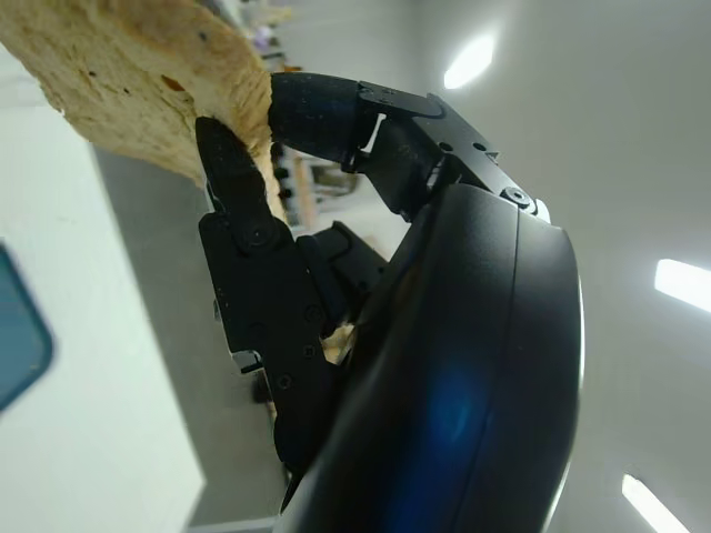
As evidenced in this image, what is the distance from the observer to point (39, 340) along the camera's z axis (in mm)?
379

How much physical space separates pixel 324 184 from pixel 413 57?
83.24 inches

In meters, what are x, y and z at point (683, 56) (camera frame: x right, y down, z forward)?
(2.130, -1.280, 1.972)

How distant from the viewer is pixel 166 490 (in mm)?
559

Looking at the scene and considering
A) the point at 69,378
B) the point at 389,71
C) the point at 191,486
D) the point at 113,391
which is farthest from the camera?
the point at 389,71

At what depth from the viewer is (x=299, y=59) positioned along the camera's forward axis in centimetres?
433.3

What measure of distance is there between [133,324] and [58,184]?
23.9 cm

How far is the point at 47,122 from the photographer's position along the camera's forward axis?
0.43 meters

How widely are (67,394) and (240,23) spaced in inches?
76.29

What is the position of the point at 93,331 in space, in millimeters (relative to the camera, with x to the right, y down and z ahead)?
(-350, 99, 464)

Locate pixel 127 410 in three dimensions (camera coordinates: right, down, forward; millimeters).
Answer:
(-329, 228, 505)

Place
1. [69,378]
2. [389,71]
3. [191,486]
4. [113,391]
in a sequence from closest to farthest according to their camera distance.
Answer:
[69,378] < [113,391] < [191,486] < [389,71]

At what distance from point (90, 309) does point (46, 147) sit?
22.2 centimetres

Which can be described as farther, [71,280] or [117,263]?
[117,263]

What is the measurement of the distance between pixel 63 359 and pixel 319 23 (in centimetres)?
502.0

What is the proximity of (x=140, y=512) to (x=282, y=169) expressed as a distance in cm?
362.1

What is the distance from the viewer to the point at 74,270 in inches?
17.58

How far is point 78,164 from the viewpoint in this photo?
18.83 inches

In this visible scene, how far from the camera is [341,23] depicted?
4.30 m

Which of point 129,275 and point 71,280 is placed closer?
point 71,280

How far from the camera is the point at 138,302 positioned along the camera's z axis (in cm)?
56.9

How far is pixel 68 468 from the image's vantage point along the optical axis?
1.270 feet

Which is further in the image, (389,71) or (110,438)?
(389,71)
